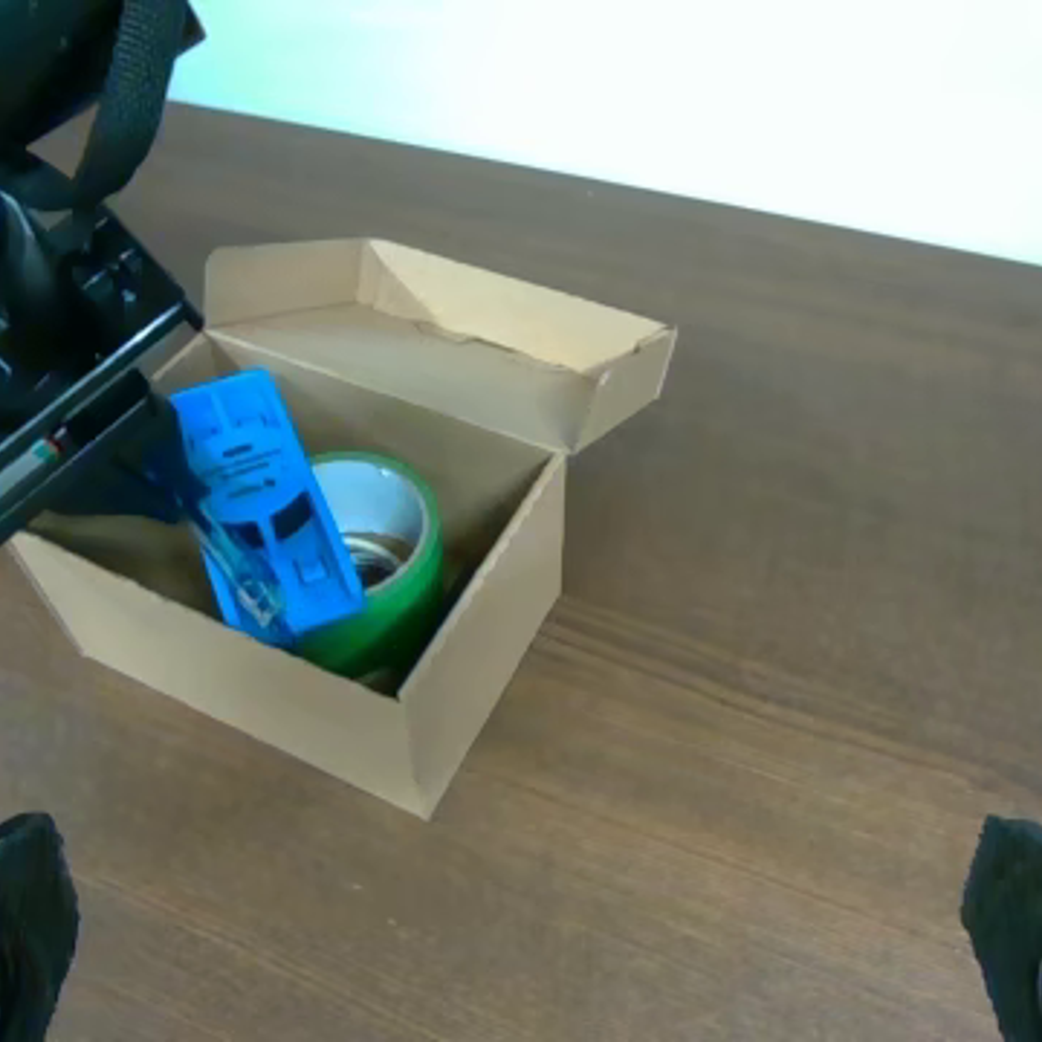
width of the blue case located at (282, 568): 4.7 centimetres
the blue case located at (282, 568) distance from lens: 37.2 centimetres
camera range to the green tape roll located at (383, 505): 43.1 centimetres
